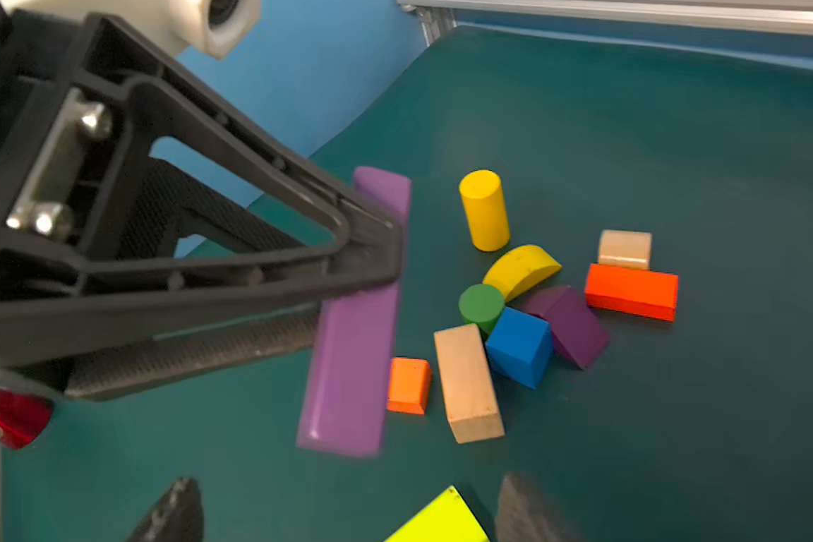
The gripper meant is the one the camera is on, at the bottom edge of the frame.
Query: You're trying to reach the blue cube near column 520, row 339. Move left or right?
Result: right
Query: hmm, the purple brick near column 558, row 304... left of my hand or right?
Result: right
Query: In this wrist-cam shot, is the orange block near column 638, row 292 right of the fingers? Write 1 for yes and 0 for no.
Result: 1
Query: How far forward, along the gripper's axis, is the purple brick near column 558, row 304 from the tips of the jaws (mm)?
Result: 194mm
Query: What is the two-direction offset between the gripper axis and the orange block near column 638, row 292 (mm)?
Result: right: 192mm and down: 80mm
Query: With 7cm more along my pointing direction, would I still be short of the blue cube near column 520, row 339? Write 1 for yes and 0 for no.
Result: 1
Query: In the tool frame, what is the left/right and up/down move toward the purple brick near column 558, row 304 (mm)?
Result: right: 138mm and down: 84mm
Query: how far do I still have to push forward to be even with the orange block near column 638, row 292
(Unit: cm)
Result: 20.0cm
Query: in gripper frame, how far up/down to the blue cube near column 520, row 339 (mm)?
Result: down: 99mm
